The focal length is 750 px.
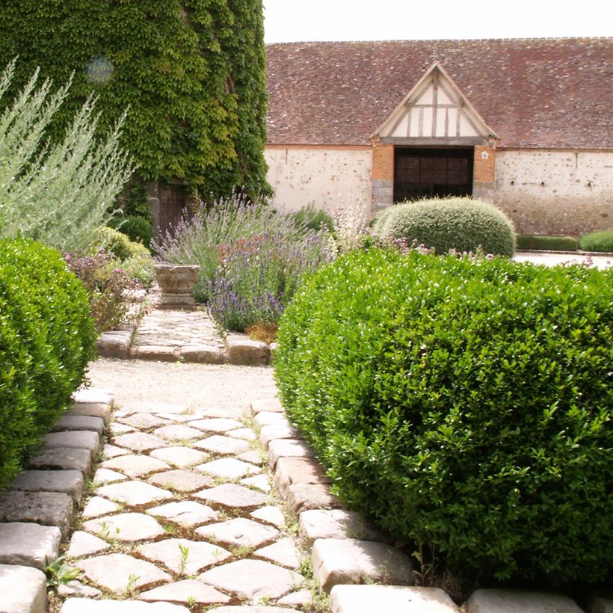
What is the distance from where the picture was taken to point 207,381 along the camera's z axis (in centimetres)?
574

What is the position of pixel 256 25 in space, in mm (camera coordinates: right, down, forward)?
(-974, -5517, 14734)

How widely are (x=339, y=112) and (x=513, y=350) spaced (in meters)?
20.6

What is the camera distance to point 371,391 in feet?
8.75

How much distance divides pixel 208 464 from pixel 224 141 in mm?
10809

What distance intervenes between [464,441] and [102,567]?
1.31m

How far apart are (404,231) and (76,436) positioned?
9756 millimetres

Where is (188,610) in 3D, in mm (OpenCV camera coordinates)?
(-365, 942, 2330)

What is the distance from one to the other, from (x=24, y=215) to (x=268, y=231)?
2.84m

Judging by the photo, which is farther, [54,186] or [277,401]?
[54,186]

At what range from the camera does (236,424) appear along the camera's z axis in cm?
450

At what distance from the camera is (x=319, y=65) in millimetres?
23734

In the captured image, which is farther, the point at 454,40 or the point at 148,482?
the point at 454,40

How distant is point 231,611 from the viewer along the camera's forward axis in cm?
234

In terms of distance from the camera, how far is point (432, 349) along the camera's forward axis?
2.62 meters

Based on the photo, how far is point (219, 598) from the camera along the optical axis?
7.98 feet

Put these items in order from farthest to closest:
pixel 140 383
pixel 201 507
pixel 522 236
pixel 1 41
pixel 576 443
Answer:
1. pixel 522 236
2. pixel 1 41
3. pixel 140 383
4. pixel 201 507
5. pixel 576 443

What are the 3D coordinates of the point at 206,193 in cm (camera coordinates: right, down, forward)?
(-184, -209, 1384)

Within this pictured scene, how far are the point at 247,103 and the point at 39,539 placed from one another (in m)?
12.6

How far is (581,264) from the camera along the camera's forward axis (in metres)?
3.90

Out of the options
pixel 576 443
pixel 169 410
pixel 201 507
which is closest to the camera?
pixel 576 443

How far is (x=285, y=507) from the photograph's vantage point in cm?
321

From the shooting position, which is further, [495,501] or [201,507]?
[201,507]
